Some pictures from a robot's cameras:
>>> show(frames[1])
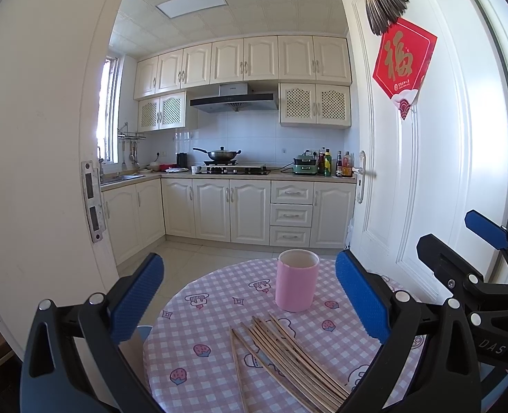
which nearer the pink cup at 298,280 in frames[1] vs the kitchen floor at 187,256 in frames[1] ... The pink cup.
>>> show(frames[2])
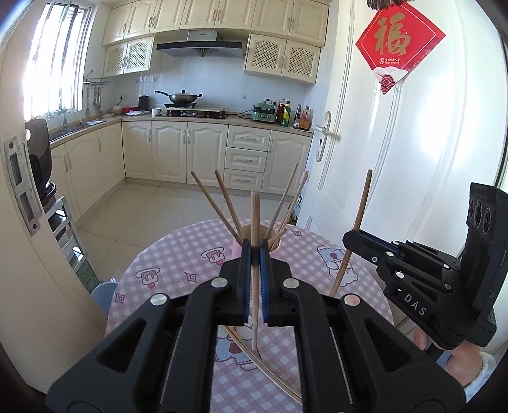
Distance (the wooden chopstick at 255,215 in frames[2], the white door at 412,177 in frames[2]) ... 19.6 in.
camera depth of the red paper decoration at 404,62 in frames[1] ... 17.4 in.
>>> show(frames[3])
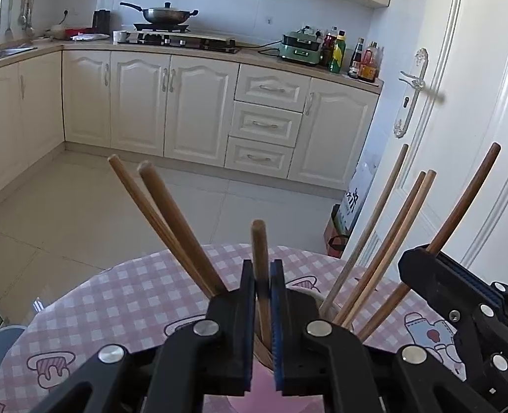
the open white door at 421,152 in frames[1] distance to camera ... 19.0 in.
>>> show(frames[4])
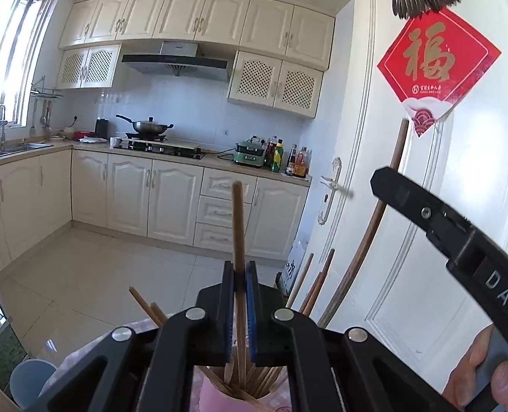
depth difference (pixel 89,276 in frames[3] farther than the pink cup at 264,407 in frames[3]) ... 36.5 in.
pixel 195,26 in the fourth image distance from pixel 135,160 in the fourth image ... 47.7 in.
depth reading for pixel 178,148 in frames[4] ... 70.9 in.
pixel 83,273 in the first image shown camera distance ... 9.9 in.
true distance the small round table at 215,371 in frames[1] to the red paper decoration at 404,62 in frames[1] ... 36.2 in.
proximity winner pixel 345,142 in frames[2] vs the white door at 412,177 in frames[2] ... The white door at 412,177 in frames[2].
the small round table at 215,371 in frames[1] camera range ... 9.7 in.
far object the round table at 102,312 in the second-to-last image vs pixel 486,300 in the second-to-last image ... The round table at 102,312 in the second-to-last image.
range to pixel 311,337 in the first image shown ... 12.5 in.
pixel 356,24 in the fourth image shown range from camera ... 25.7 in.
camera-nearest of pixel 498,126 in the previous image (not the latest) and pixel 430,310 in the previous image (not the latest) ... Pixel 430,310 in the previous image (not the latest).
